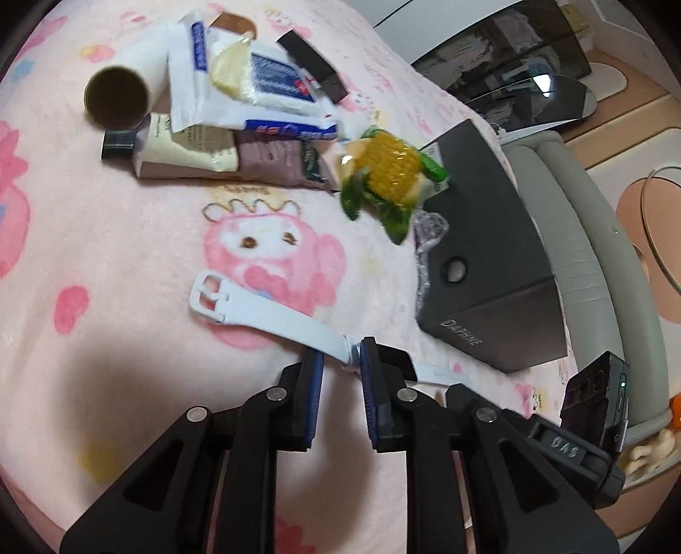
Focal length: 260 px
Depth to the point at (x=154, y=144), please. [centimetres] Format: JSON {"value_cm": 7.7}
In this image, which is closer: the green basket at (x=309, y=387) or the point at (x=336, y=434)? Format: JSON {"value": null}
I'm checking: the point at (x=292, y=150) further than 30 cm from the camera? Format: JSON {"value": false}
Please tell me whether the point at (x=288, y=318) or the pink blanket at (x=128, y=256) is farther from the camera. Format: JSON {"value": "point at (x=288, y=318)"}
